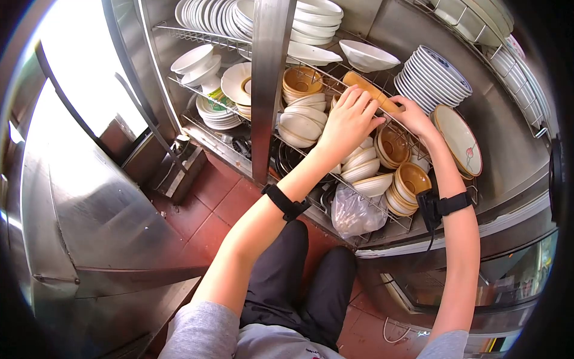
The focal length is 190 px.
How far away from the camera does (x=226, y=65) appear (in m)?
0.585

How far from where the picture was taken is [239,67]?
21.53 inches

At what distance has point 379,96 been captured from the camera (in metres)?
0.314

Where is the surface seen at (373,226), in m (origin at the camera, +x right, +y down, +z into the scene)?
(0.336, 0.181, 0.643)

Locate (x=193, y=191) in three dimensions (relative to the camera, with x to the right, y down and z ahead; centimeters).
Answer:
(-47.2, 5.8, 84.8)

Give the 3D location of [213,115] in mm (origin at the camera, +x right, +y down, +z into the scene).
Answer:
(-357, -312, 816)

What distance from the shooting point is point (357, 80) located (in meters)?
0.322

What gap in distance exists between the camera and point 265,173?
0.719 metres

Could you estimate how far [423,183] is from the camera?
18.10 inches

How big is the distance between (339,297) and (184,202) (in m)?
0.803

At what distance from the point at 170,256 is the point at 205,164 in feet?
1.769

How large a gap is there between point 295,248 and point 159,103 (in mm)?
848

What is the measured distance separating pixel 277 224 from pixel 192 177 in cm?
71.3

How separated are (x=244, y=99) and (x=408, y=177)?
0.559 m

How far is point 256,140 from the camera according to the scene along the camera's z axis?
0.572 metres

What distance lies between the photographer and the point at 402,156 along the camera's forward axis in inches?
20.55

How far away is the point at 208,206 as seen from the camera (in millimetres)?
835

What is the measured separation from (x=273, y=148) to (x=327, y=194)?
0.968 feet
